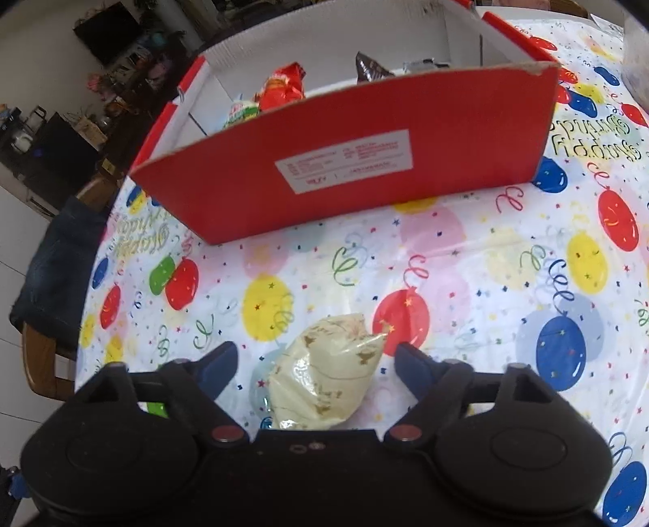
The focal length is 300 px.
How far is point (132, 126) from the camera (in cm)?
215.6
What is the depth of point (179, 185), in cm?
18.4
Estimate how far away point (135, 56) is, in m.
2.424
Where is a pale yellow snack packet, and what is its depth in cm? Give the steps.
Location: (325, 385)
Endpoints: (282, 353), (365, 395)
Span in the image = √((365 − 282)² + (395 − 353)²) = 93 px
Actual span ≈ 4.2 cm
Depth = focal length × actual span ÷ span in the image = 300 × 4.2 ÷ 93 = 13.5 cm
